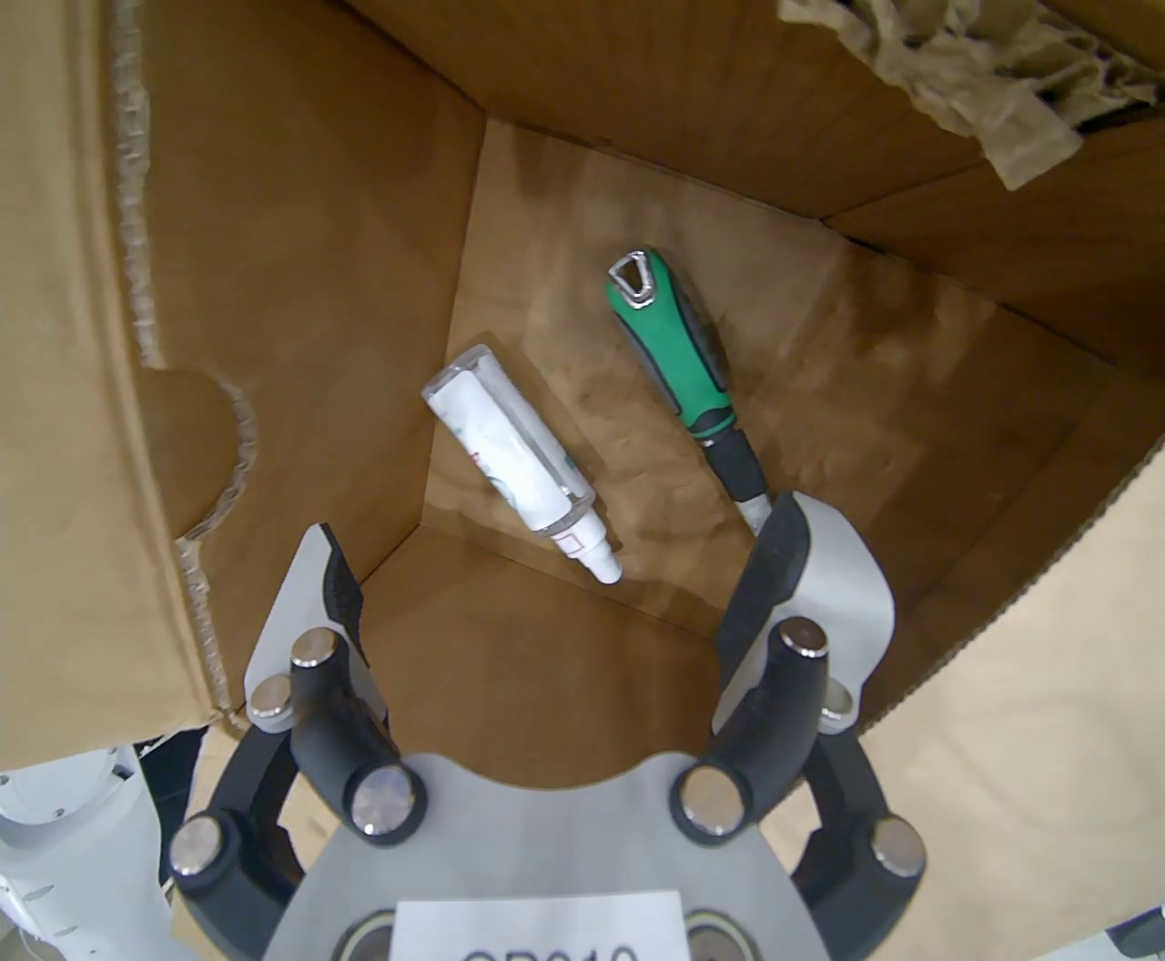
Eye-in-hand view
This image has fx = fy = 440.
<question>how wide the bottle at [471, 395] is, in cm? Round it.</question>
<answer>4 cm</answer>
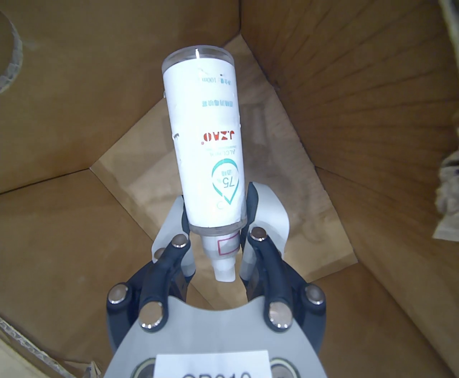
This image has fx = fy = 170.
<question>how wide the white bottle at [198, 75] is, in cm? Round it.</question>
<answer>4 cm</answer>
